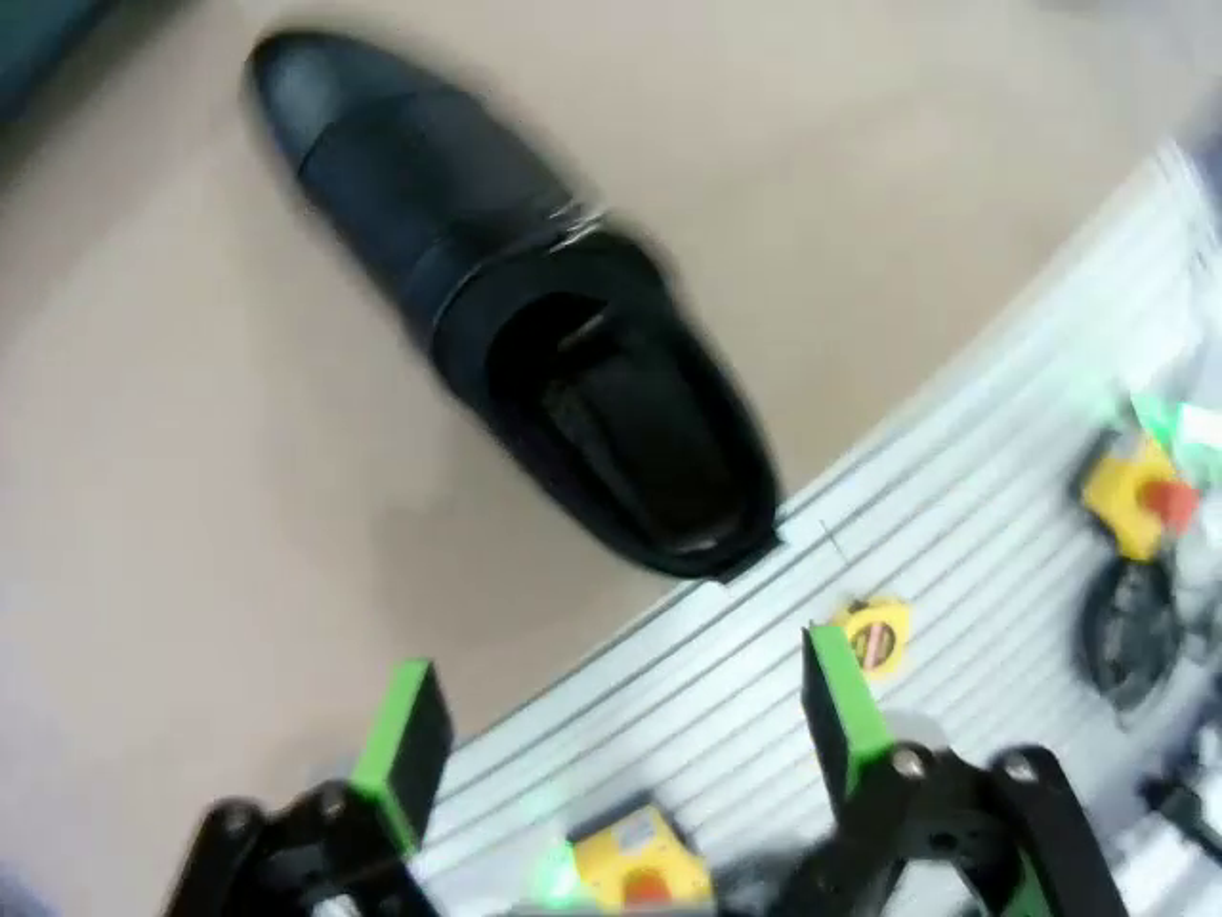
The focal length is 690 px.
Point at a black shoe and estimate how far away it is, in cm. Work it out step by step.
Pixel: (541, 314)
Endpoints: (438, 367), (595, 219)
Span in the image = √((595 - 438)² + (367 - 219)²) = 216 px
Real span ≈ 6.3 cm
Distance = focal length × real span / span in the image = 690 × 6.3 / 216 = 20.1 cm
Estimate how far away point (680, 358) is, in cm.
20.1
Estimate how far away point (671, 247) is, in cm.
27.8
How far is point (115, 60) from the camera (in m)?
0.219
